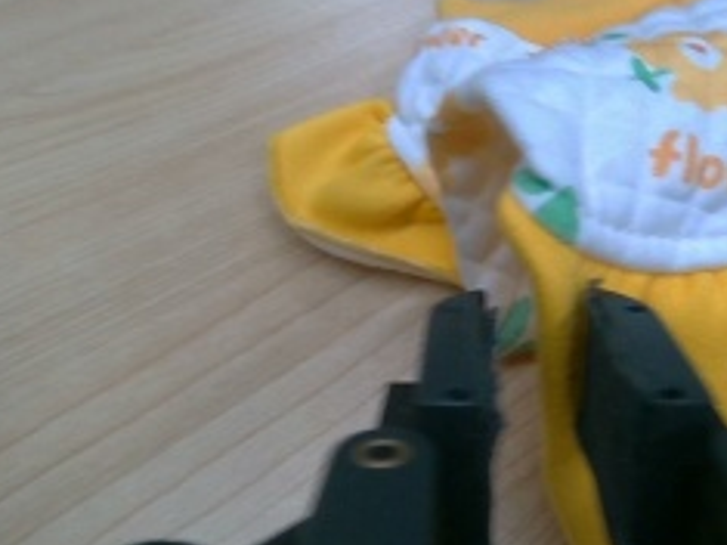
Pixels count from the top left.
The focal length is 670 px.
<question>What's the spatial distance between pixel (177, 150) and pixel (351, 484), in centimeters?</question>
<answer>16.0</answer>
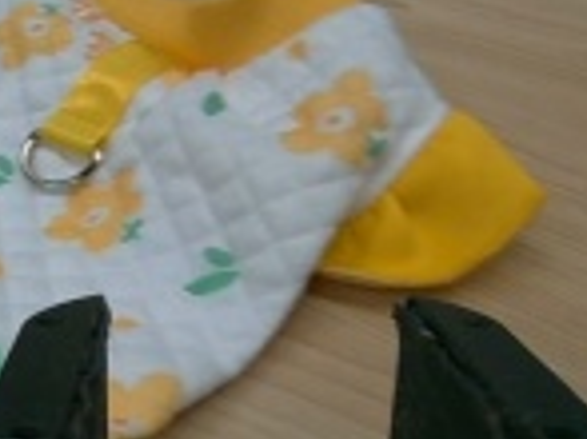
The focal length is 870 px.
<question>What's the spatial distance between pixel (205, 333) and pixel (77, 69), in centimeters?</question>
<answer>10.7</answer>
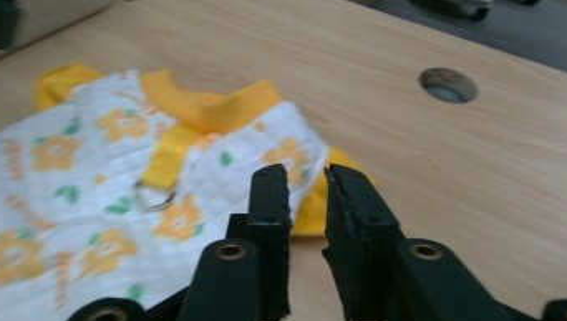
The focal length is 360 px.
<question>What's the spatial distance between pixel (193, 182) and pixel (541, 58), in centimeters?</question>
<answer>158.8</answer>
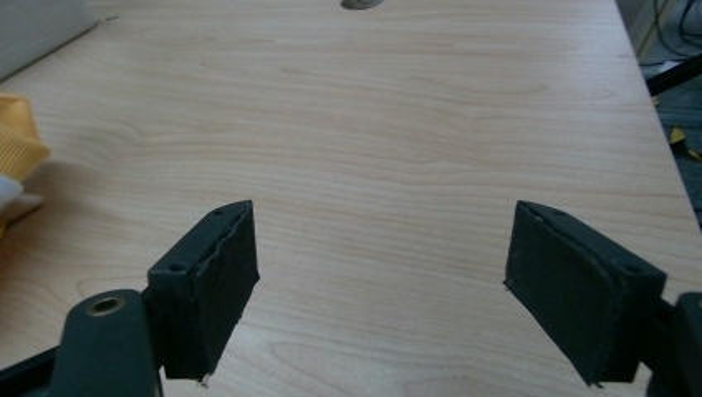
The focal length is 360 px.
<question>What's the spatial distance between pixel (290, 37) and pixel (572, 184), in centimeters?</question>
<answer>29.5</answer>
